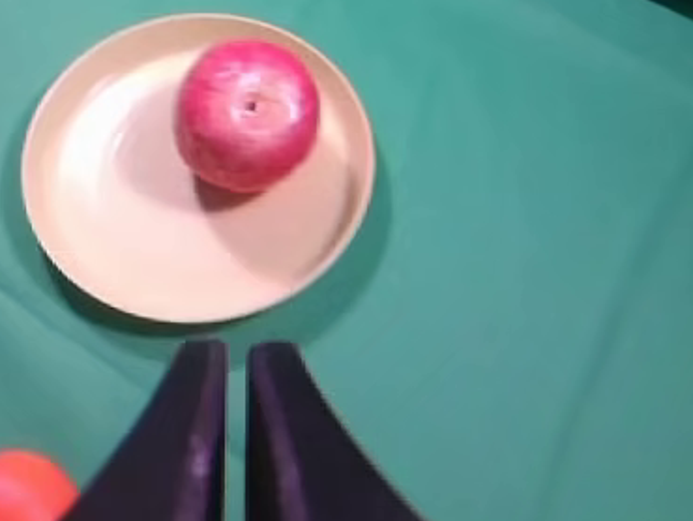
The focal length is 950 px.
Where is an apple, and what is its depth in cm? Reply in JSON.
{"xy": [250, 107], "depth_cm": 44.4}
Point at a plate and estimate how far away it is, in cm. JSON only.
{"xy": [169, 248], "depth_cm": 48.3}
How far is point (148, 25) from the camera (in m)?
0.531
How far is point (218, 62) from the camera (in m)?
0.454
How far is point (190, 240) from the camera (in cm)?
48.5
